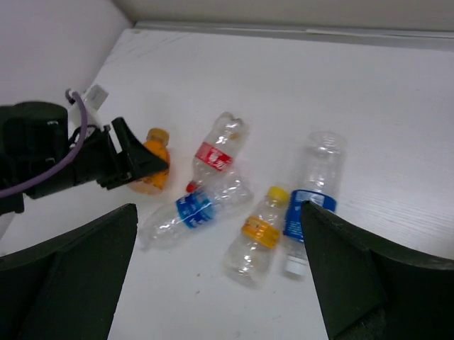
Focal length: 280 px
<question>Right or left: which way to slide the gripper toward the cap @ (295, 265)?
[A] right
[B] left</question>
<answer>A</answer>
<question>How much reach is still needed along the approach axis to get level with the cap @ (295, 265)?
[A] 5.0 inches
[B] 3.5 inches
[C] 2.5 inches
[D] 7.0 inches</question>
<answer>C</answer>
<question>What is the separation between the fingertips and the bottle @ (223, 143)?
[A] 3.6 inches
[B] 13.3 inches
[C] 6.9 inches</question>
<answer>B</answer>
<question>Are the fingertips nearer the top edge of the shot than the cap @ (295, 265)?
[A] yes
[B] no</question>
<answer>A</answer>
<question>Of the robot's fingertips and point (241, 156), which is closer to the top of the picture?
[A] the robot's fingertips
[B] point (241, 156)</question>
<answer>B</answer>
